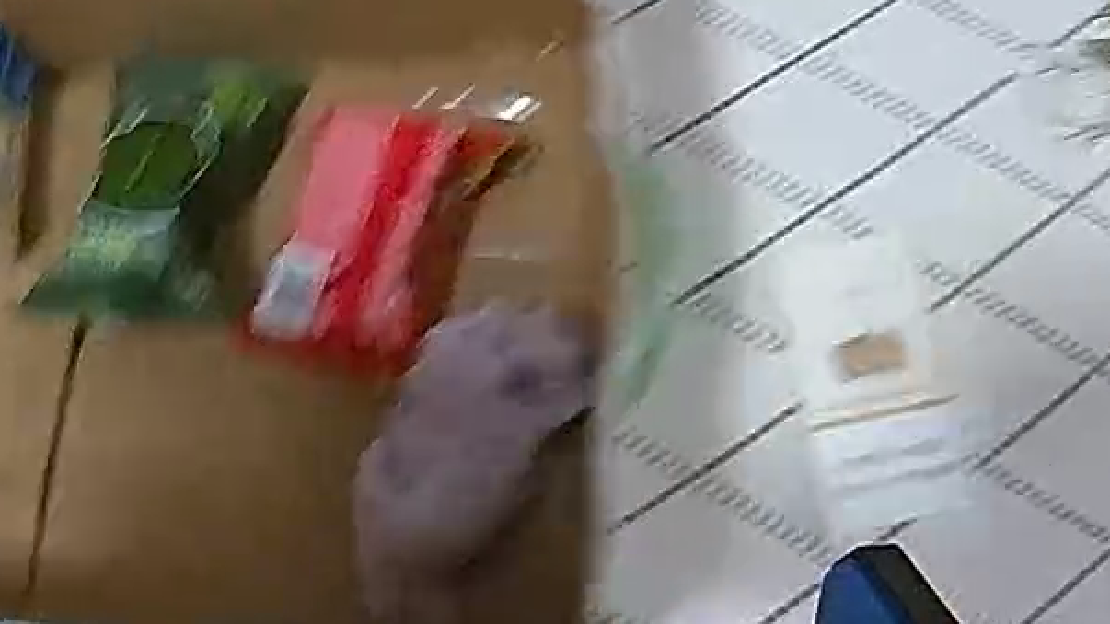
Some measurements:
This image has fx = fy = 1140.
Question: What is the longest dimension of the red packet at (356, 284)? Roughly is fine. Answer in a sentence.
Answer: It's 95 mm long.

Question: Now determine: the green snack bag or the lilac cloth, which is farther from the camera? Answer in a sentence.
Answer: That would be the green snack bag.

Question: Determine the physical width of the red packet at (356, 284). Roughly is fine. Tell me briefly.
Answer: Somewhere near 60 mm.

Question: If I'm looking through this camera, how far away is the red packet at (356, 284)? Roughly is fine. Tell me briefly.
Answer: Depth: 387 mm.

